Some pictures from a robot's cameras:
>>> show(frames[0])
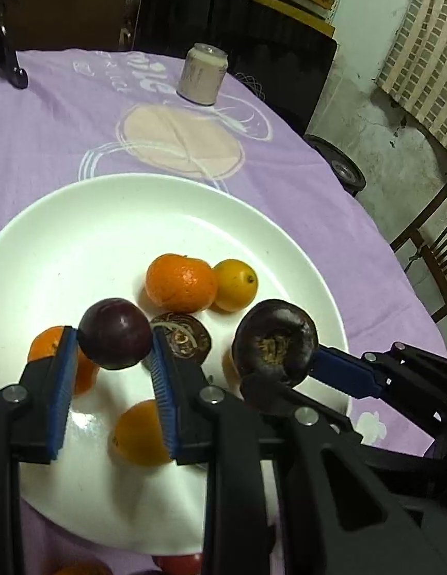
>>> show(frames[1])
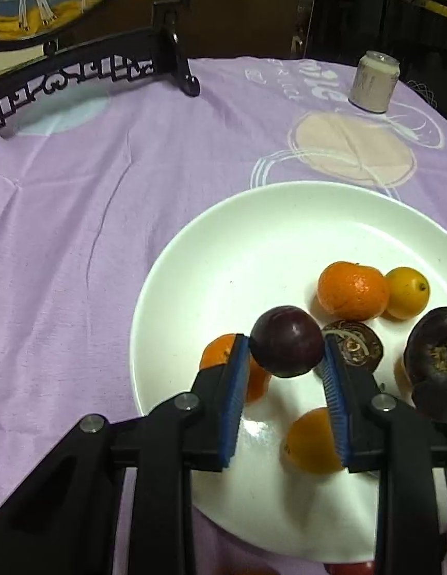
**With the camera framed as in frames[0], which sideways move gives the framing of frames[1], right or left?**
left

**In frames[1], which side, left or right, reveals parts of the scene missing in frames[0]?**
left

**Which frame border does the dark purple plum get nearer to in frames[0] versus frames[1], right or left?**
left

